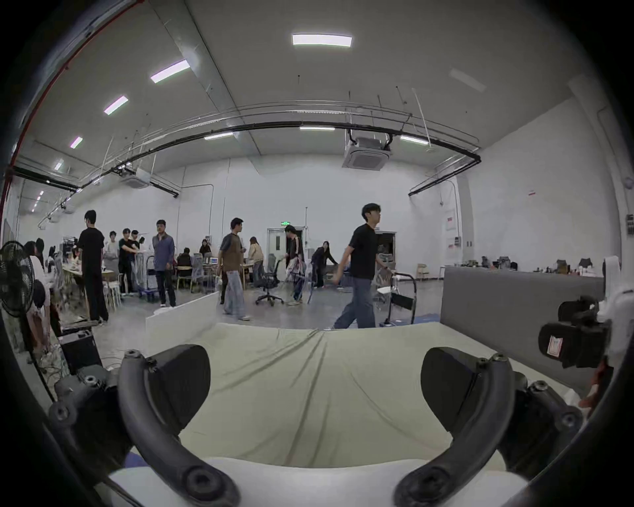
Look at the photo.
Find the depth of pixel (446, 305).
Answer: 135 cm
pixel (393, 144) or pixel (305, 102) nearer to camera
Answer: pixel (305, 102)
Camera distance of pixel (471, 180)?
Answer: 573 cm
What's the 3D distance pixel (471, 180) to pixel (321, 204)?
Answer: 655 cm
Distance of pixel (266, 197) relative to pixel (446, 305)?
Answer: 716 cm
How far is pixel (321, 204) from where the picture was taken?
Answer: 722 cm
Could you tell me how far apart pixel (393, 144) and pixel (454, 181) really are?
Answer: 312 cm
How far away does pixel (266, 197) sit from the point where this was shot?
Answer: 716 cm
